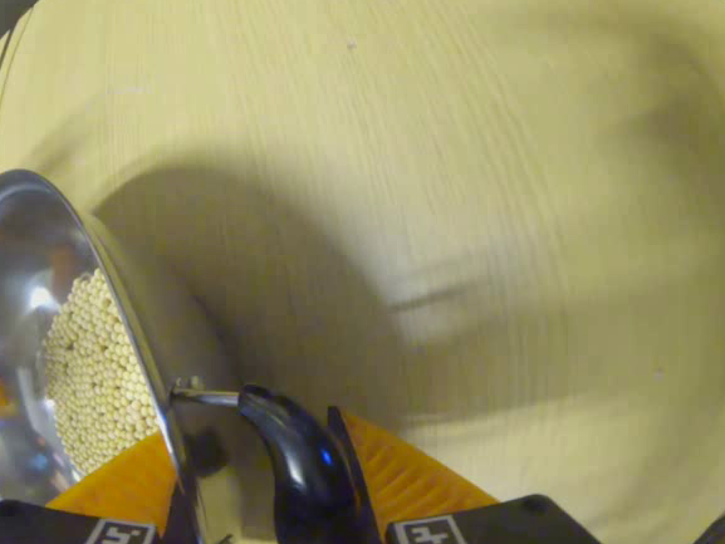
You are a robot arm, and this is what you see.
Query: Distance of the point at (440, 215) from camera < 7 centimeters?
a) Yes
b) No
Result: b)
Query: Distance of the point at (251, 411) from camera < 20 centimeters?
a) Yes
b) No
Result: a)
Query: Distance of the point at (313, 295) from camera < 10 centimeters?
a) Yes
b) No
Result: b)
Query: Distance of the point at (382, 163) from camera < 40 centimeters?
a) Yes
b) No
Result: a)
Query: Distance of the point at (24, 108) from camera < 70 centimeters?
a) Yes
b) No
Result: a)
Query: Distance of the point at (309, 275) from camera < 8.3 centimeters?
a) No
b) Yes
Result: a)
